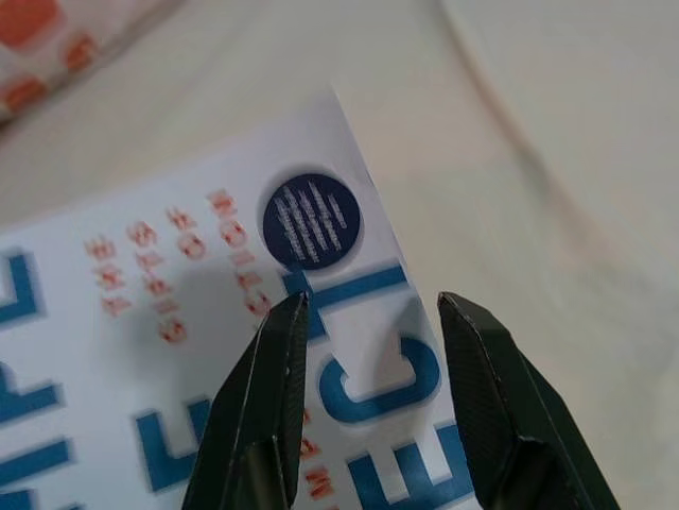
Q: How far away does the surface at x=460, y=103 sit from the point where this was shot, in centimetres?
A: ~24.1 cm
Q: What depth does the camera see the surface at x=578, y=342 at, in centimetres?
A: ~17.8 cm
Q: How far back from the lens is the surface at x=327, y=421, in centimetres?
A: ~12.3 cm
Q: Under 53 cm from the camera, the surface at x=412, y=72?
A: yes
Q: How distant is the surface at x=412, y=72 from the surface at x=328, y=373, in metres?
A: ~0.196 m
